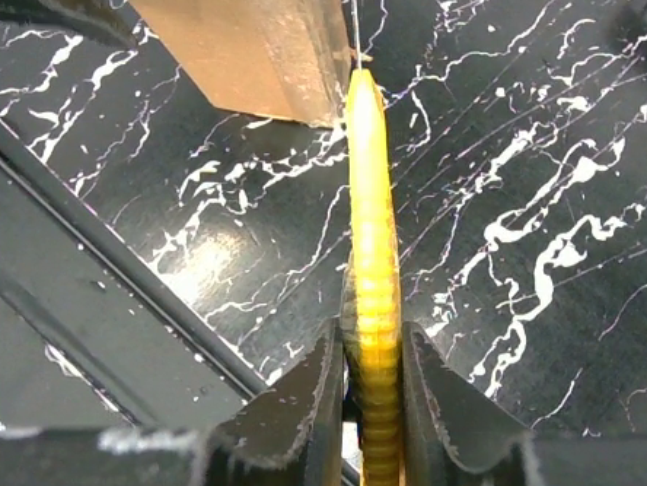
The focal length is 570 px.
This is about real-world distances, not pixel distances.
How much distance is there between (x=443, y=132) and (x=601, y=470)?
383mm

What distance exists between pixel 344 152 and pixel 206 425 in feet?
0.674

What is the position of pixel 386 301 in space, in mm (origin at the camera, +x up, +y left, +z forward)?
(-12, -13, 120)

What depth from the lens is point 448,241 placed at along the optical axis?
384 mm

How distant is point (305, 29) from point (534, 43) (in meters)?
0.211

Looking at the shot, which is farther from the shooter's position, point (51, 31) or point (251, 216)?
point (51, 31)

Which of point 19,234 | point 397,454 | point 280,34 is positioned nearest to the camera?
point 397,454

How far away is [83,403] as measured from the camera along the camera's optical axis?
15.32 inches

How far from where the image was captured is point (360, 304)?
0.396 ft

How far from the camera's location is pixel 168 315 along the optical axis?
397 mm

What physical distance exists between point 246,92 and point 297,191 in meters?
0.074

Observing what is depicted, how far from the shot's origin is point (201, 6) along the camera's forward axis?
269mm

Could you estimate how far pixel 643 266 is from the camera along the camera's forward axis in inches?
14.42

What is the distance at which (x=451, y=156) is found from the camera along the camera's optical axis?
1.289 feet

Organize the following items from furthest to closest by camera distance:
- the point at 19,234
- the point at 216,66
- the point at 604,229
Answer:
1. the point at 19,234
2. the point at 604,229
3. the point at 216,66

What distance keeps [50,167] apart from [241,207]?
0.461ft

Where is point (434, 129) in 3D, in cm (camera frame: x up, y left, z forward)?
(8.0, -7.9, 39.7)

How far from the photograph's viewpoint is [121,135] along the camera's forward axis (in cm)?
42.1

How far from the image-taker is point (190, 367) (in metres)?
0.388

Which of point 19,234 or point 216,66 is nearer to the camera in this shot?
point 216,66

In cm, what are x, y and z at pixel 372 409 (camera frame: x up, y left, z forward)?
(-3.5, -1.0, 11.9)

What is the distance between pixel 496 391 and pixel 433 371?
0.946 feet
